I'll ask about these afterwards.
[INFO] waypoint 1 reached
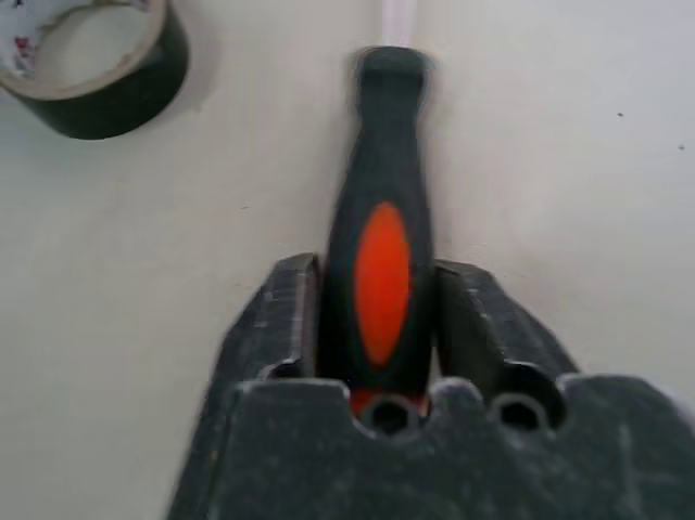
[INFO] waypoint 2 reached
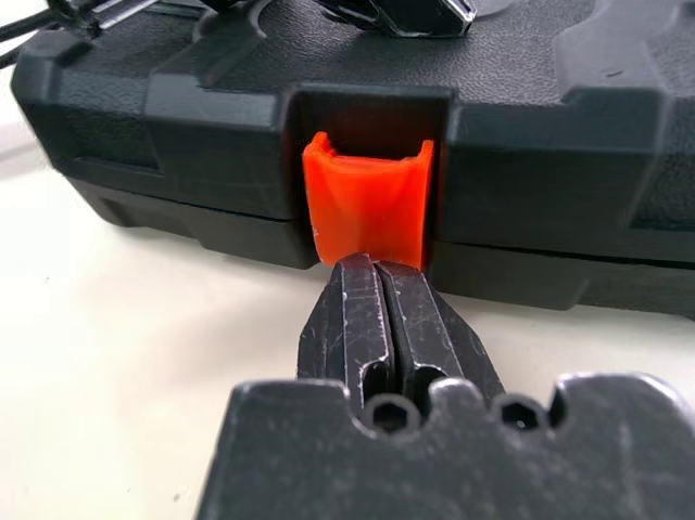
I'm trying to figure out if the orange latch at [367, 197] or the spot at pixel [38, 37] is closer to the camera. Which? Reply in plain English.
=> Of the spot at pixel [38, 37] and the orange latch at [367, 197], the one nearer the lens is the orange latch at [367, 197].
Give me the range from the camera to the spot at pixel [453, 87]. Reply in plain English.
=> The estimated depth of the spot at pixel [453, 87] from the camera is 8.6 cm.
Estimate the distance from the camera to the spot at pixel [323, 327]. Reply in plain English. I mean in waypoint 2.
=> The picture puts the spot at pixel [323, 327] at a depth of 7.0 cm.
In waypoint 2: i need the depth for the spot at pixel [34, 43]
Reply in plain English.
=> The depth of the spot at pixel [34, 43] is 12.5 cm.
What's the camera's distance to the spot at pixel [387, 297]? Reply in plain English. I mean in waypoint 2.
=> Along the camera's viewing axis, the spot at pixel [387, 297] is 7.9 cm out.
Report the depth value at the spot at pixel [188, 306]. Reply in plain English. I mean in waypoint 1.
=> Seen from the camera, the spot at pixel [188, 306] lies at a depth of 10.3 cm.
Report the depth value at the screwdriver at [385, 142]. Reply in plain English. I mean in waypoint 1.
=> The z-distance from the camera to the screwdriver at [385, 142] is 10.5 cm.
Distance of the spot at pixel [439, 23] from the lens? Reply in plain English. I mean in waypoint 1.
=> Relative to the camera, the spot at pixel [439, 23] sits at a depth of 12.9 cm.
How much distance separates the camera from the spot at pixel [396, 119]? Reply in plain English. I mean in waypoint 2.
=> Measured from the camera, the spot at pixel [396, 119] is 9.2 cm away.
